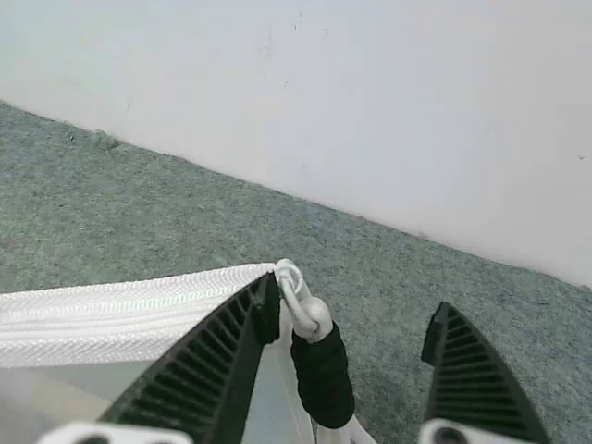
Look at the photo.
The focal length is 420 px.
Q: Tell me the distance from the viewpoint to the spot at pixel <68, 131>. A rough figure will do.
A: The spot at pixel <68, 131> appears at a camera distance of 40 centimeters.
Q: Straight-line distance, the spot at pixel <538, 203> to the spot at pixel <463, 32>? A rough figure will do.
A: The real-world distance between the spot at pixel <538, 203> and the spot at pixel <463, 32> is approximately 16 centimeters.
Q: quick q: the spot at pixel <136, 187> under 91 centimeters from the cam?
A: yes
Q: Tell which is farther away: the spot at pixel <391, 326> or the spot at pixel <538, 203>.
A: Of the spot at pixel <391, 326> and the spot at pixel <538, 203>, the camera is farther from the spot at pixel <538, 203>.
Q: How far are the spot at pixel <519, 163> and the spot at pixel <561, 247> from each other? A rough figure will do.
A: The spot at pixel <561, 247> lies at a distance from the spot at pixel <519, 163> of about 9 centimeters.
